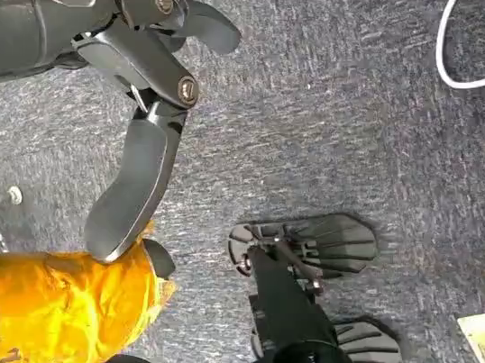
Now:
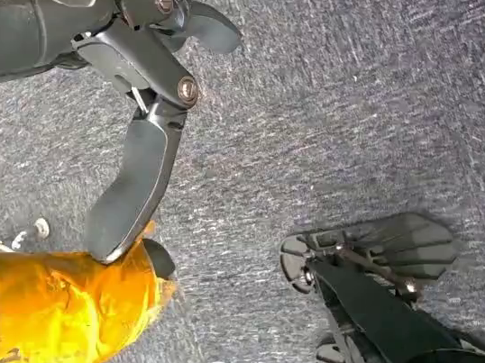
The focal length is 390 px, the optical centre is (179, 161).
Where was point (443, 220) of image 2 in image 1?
[370, 222]
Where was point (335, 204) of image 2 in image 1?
[281, 199]
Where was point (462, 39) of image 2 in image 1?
[404, 62]
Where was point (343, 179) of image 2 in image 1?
[290, 178]
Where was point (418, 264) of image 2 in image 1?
[344, 258]
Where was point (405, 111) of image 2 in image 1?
[349, 121]
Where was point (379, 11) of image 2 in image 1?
[336, 26]
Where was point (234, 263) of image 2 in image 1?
[189, 243]
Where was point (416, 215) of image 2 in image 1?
[347, 216]
